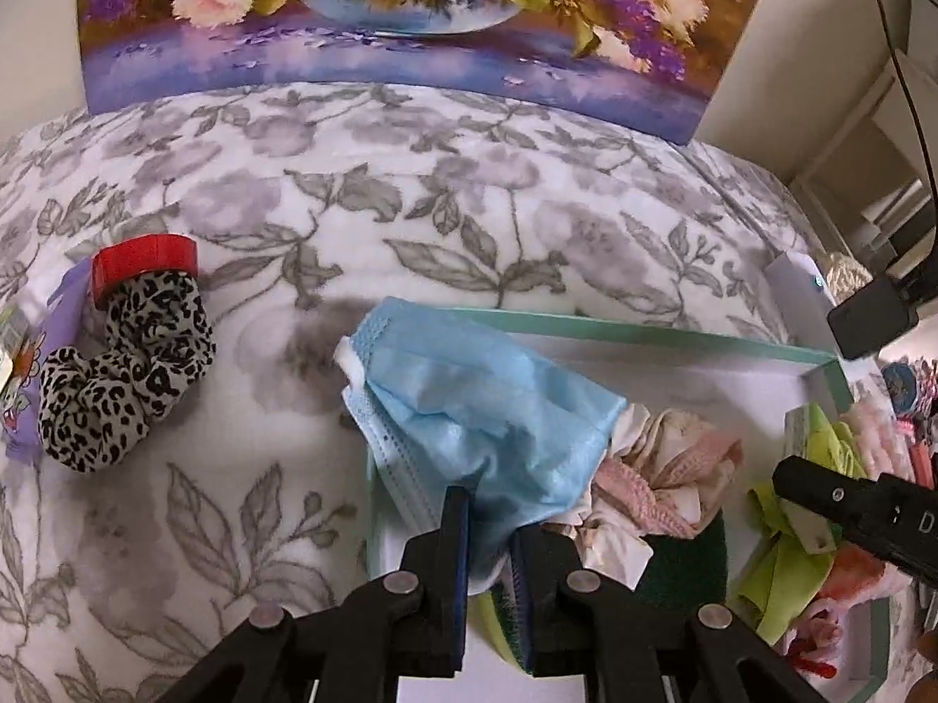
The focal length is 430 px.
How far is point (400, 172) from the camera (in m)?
0.230
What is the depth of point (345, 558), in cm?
14.4
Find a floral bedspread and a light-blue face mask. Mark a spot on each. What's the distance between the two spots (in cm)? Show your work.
Floral bedspread: pixel (244, 507), depth ≈ 14.1 cm
Light-blue face mask: pixel (451, 403), depth ≈ 12.2 cm
Offset across the image ≈ 9.1 cm
Depth offset = 14.1 - 12.2 = 1.9 cm
Distance = sqrt(offset across the image^2 + depth offset^2) = sqrt(9.1^2 + 1.9^2) = 9.3 cm
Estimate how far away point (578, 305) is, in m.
0.217
